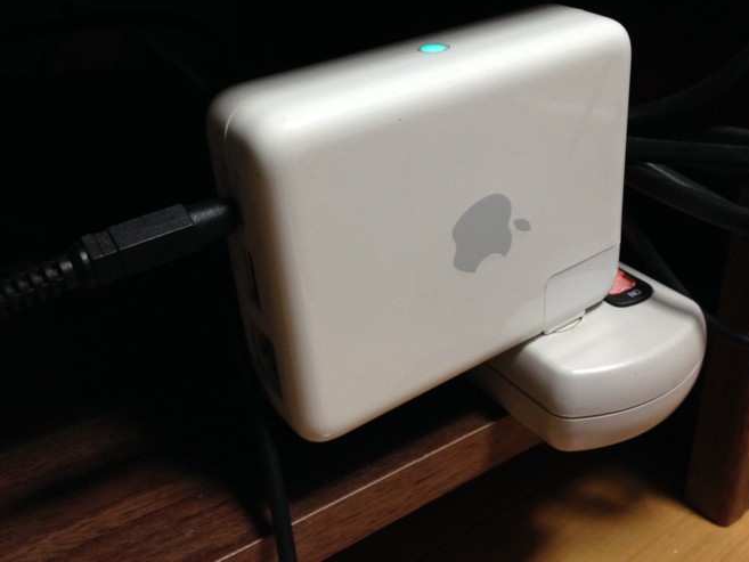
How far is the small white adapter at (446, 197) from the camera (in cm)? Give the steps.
Edges: (231, 268), (624, 167)
Actual size ≈ 9.1 cm
Size in the image = √((624 - 231)² + (268 - 167)²) = 406 px
Focal length ≈ 870 px
Depth = focal length · actual size / size in the image = 870 · 9.1 / 406 = 19.5 cm
